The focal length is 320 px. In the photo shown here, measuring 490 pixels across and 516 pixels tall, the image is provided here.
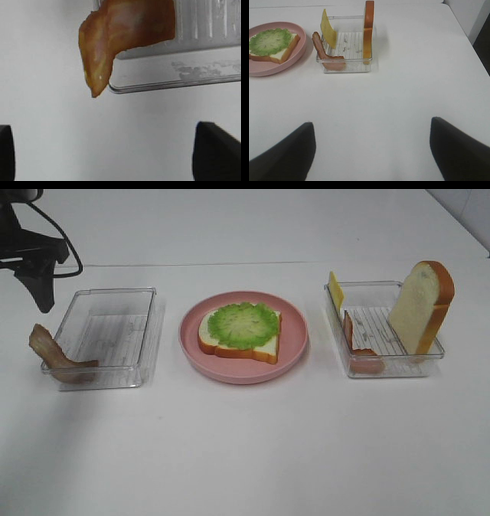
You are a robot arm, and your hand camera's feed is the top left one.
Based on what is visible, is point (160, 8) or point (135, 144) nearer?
point (160, 8)

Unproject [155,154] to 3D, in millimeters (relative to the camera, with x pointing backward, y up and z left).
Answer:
(-295, -56, -31)

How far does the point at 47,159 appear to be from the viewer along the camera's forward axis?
0.293 metres

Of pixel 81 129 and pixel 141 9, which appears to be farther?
pixel 81 129

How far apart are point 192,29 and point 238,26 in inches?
1.35

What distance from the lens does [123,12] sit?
238mm

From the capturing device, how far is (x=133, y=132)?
11.26 inches

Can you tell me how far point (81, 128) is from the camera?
28.3cm

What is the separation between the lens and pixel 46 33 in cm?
24.9

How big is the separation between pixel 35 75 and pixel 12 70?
0.062ft

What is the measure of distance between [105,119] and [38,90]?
62mm

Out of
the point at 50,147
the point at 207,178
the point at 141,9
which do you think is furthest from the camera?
the point at 50,147

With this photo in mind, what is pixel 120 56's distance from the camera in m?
0.259

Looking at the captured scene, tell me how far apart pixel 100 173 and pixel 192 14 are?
0.160m

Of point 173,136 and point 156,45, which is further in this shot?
point 173,136

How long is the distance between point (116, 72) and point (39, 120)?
0.079 m

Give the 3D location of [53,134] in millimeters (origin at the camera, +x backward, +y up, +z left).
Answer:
(-284, -38, 58)

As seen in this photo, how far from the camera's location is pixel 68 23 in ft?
0.809

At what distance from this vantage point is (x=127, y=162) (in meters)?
0.297

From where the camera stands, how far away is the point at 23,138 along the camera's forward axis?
28.4 centimetres

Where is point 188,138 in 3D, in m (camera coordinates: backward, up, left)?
(-0.290, -0.041, -0.059)

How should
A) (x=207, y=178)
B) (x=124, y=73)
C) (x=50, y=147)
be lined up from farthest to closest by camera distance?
(x=50, y=147) > (x=124, y=73) > (x=207, y=178)

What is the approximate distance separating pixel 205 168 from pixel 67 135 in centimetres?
18.6
